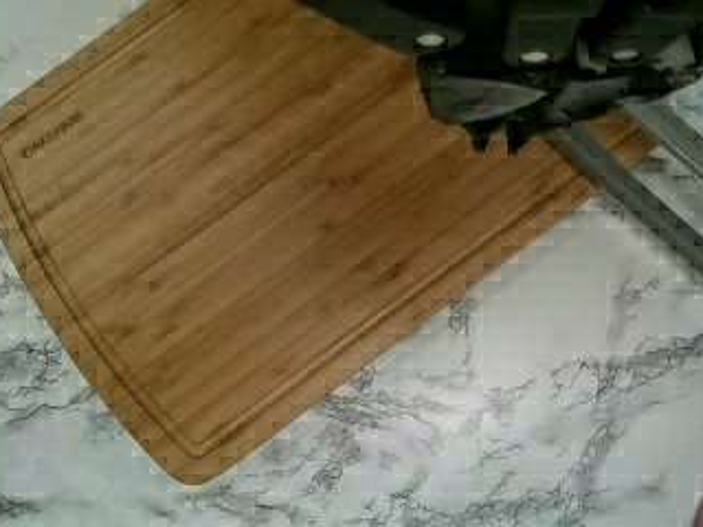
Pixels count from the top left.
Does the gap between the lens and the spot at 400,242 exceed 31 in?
No
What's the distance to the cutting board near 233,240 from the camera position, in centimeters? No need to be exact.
45 cm
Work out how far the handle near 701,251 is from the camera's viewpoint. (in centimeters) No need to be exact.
40 cm
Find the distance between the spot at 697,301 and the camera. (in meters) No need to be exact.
0.43 m
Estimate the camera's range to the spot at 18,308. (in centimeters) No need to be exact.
47 cm
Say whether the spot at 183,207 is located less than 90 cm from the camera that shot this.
Yes
